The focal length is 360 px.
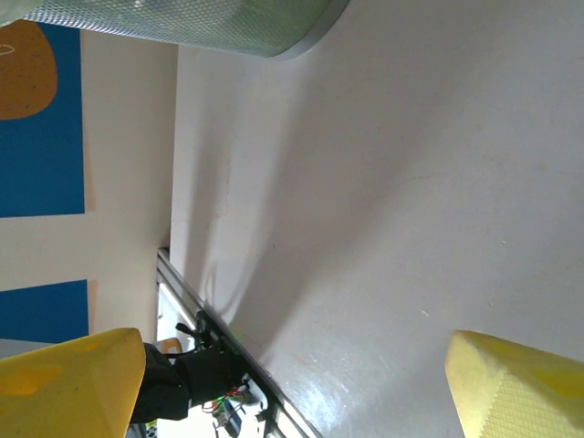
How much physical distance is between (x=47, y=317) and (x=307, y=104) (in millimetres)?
596

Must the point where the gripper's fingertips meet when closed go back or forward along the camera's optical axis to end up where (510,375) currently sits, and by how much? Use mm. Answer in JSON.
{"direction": "back", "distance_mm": 25}

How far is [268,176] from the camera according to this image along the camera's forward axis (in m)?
0.375

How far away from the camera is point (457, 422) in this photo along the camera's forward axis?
0.221m

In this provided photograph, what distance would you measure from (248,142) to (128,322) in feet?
1.689

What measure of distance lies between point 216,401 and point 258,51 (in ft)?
1.372

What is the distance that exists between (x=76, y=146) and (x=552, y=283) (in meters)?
0.626

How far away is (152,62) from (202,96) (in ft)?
0.557

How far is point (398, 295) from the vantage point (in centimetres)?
25.2

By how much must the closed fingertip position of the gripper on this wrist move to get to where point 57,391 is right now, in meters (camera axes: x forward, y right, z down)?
(-0.032, -0.042, -0.003)

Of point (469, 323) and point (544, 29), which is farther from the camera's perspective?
point (469, 323)

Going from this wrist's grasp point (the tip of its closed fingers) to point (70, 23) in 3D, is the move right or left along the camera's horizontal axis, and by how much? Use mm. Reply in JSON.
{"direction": "left", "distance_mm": 145}

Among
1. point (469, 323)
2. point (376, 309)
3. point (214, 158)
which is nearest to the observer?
point (469, 323)

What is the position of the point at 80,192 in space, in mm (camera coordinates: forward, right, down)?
(588, -346, -44)

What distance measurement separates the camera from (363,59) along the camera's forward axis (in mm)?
264

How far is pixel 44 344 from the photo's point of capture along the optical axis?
62.4 cm

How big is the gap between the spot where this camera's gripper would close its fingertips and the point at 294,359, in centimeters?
28.6

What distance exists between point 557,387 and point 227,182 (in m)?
0.410

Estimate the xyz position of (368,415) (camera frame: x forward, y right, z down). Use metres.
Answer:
(0.282, 0.062, 0.156)

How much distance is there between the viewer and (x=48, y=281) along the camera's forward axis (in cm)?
60.1

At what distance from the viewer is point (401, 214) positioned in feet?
0.806

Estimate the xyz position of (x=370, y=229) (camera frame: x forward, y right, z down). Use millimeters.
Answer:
(269, 60, 8)

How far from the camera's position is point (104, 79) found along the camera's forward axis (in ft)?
1.829

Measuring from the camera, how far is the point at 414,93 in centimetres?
23.2

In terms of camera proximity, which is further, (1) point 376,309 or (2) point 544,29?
(1) point 376,309

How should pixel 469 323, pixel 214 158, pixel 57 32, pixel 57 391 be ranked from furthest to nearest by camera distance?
pixel 57 32, pixel 214 158, pixel 469 323, pixel 57 391
